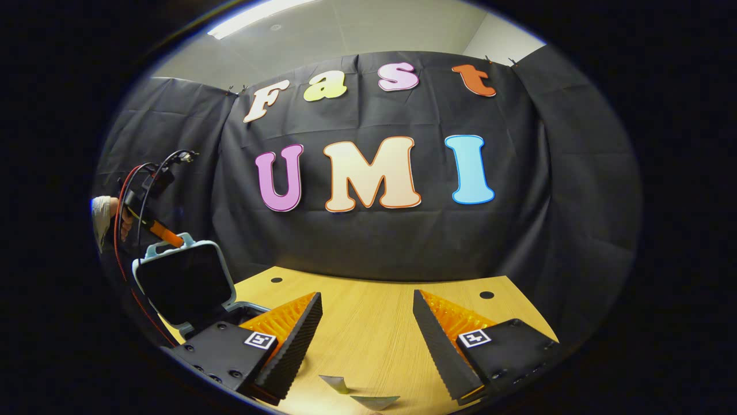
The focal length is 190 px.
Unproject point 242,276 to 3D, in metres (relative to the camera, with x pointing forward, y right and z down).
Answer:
(0.890, -0.805, 0.462)

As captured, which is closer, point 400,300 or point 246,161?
point 400,300

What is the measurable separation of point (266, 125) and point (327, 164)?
1.654 ft

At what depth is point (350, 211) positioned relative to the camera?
69.9cm

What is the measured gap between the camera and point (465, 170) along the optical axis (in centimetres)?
58.0

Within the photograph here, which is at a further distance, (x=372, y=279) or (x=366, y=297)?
(x=372, y=279)

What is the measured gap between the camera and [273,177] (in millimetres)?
766

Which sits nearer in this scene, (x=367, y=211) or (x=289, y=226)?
(x=367, y=211)

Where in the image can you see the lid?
(184, 282)

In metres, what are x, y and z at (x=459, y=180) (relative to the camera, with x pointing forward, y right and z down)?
(0.589, 0.323, -0.127)

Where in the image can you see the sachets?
[375, 402]

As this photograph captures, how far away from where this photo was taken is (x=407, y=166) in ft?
2.10

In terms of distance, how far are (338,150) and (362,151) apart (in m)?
0.10

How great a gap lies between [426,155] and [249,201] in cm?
86.4

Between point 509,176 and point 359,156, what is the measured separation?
58.9 cm

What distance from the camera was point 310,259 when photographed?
76.9 cm

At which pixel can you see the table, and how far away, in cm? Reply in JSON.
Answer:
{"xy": [369, 306], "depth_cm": 53.5}

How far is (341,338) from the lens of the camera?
0.39 meters

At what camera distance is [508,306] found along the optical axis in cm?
38.5

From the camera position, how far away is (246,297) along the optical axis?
0.53 metres
